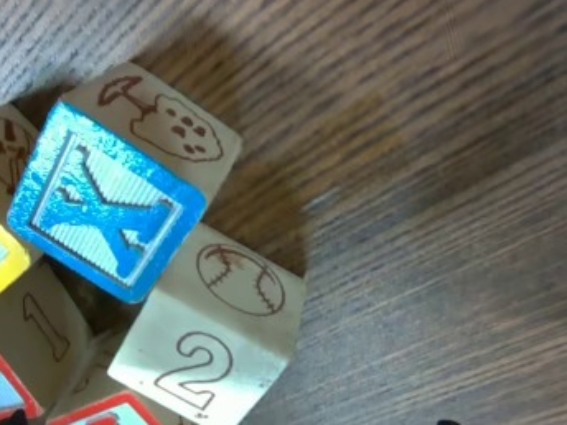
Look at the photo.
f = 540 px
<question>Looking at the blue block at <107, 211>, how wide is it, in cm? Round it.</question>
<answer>3 cm</answer>
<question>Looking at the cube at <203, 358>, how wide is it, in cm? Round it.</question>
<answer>3 cm</answer>
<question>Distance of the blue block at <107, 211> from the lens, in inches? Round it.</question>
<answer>4 in</answer>
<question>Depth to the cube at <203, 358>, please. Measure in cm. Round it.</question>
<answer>11 cm</answer>
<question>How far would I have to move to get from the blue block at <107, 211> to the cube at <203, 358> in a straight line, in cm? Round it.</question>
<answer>4 cm</answer>
